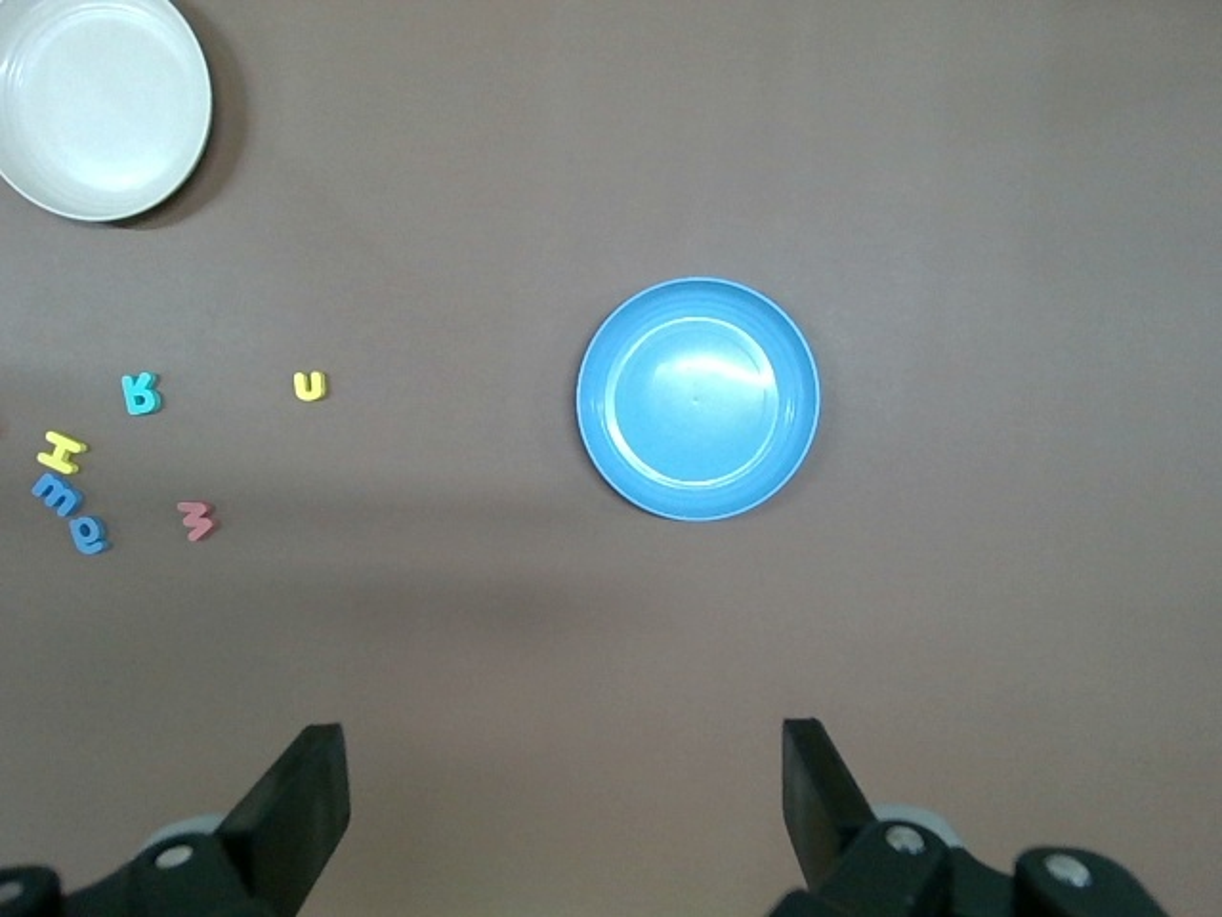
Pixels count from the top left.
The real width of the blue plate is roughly 197 mm.
